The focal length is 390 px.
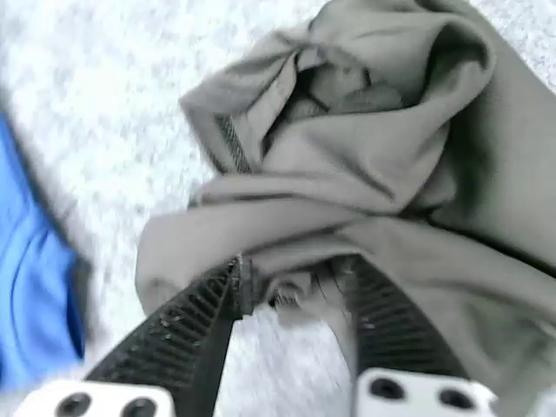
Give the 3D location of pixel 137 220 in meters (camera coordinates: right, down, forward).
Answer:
(-0.057, 0.007, 0.172)

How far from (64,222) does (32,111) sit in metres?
0.048

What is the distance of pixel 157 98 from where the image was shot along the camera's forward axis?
0.170m

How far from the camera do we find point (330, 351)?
182 mm

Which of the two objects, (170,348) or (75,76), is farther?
(75,76)

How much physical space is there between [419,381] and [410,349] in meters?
0.012

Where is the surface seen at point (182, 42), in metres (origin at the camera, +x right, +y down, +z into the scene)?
(-0.037, -0.069, 0.170)

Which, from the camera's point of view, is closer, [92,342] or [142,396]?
[142,396]

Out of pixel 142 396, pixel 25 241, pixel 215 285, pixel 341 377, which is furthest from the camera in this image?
pixel 341 377

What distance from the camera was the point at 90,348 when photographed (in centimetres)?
17.3

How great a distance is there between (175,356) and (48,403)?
0.082ft

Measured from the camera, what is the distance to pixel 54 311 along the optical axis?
0.511 ft

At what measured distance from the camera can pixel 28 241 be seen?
0.152 meters

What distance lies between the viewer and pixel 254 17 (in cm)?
17.3

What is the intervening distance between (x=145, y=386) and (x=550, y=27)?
0.222m

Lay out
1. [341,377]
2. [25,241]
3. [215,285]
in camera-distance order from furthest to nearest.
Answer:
[341,377] → [25,241] → [215,285]

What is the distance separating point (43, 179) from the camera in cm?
16.8

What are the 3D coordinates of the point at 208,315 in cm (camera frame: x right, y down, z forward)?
(-1.5, 2.9, 10.2)

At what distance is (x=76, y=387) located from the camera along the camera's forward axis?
7.3 cm

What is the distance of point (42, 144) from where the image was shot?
0.167 meters

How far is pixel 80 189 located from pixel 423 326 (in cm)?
14.3

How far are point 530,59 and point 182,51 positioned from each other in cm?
15.9

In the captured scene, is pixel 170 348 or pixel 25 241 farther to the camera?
pixel 25 241
